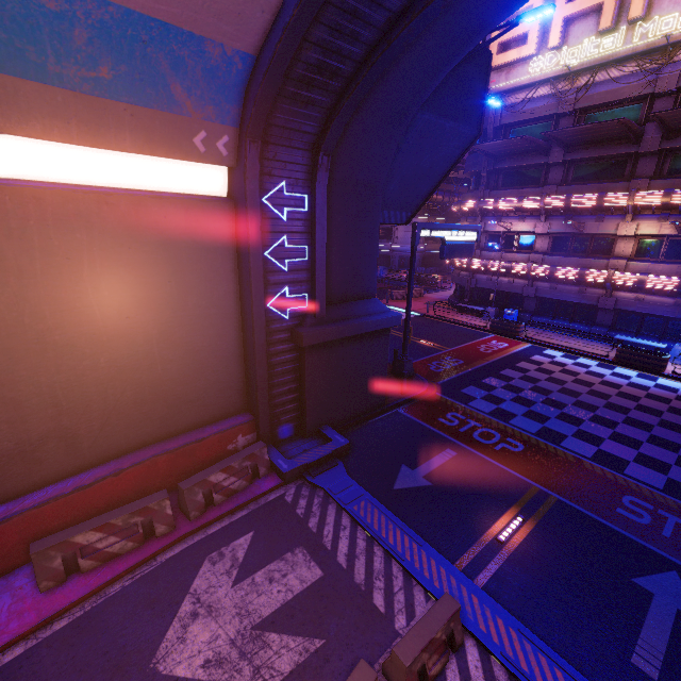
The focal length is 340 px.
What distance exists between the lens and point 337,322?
1112cm

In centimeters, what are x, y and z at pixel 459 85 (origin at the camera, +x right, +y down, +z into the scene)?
(424, -910, 1216)

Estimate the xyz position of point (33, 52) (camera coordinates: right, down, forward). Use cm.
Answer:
(-492, -462, 546)

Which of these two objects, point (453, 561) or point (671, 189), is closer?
point (453, 561)

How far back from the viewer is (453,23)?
7.65m

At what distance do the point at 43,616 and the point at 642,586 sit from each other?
12.0m

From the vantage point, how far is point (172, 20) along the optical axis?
19.3 ft

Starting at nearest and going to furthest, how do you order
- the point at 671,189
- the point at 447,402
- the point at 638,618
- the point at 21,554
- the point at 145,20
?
1. the point at 145,20
2. the point at 638,618
3. the point at 21,554
4. the point at 447,402
5. the point at 671,189

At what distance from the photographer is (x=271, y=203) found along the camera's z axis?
9.20 meters

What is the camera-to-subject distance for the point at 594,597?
7.03 metres

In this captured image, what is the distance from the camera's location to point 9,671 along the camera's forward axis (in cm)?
564

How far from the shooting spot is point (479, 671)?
5.80 meters

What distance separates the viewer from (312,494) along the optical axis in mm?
9562

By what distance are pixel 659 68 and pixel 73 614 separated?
108ft

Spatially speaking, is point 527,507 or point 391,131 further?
point 391,131

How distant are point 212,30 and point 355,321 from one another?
25.6 ft

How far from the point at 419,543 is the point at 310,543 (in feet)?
8.52

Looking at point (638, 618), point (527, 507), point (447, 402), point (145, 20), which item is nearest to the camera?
point (145, 20)

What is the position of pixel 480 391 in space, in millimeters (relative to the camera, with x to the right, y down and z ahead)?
(6588, 2380, 16031)

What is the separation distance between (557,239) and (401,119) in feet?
67.9

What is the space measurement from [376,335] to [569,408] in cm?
933

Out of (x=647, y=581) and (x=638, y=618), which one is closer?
(x=638, y=618)

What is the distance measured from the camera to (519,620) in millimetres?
6570
